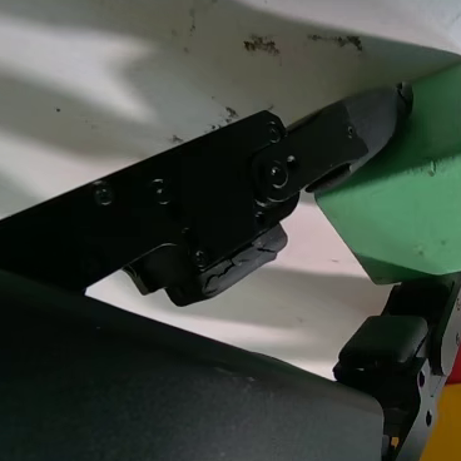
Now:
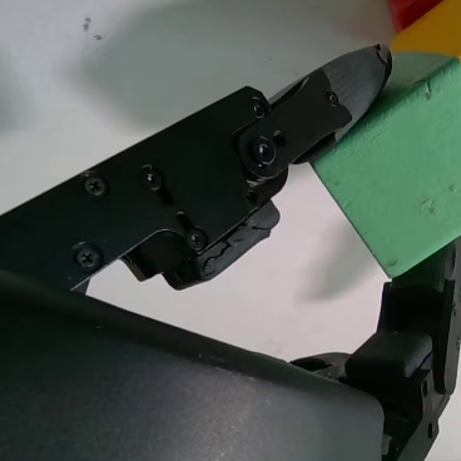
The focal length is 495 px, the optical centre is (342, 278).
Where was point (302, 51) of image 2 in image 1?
[313, 327]
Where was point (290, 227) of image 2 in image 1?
hidden
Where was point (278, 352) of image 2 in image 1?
hidden
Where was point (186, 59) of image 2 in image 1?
[206, 304]
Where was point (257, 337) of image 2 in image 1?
hidden
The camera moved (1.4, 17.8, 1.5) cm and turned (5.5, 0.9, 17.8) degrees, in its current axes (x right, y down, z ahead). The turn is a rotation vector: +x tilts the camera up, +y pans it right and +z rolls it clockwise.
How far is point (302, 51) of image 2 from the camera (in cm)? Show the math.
In image 1: (313, 327)
Lens distortion: small
Corrected for the turn = (313, 327) rotated by (-5.5, -0.9, -17.8) degrees = (329, 383)
Parallax in y = 383 − 51 = 332 px
Pixels from centre = 383 − 278 = 105 px
Depth = (focal length × move down − pixels from centre × move ahead) ÷ parallax = (495 × 17.8 − 105 × 1.5) ÷ 332 = (8811 − 157.5) ÷ 332 = 8653.5 ÷ 332 = 26.1 cm
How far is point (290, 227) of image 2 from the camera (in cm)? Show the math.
In image 1: hidden, so can't triangulate
Depth by eye ≈ 34.8 cm
